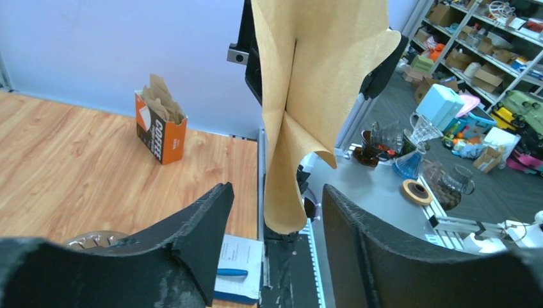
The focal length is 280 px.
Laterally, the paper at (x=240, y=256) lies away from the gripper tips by 2.6 in to the left.
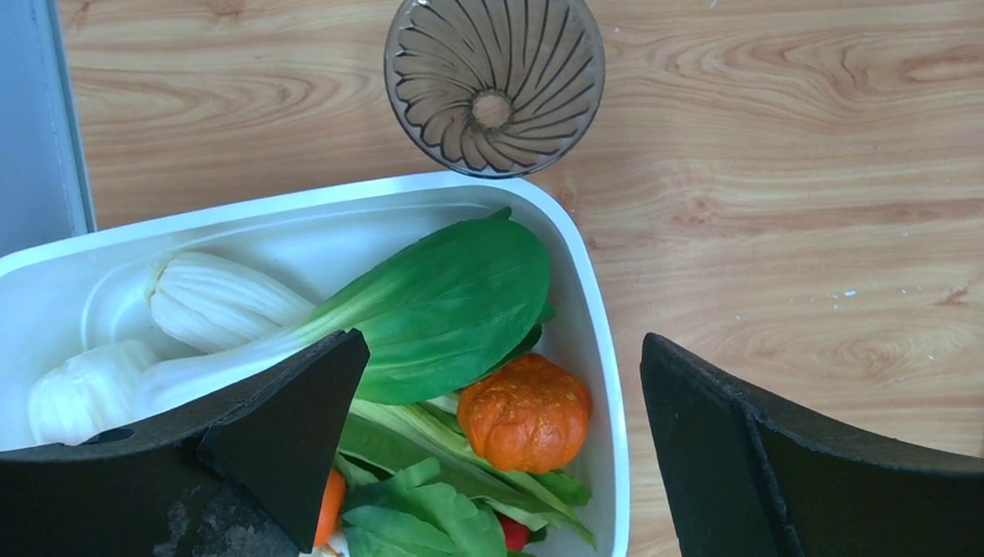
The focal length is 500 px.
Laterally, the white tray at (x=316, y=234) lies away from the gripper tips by 4.8 in to the left.
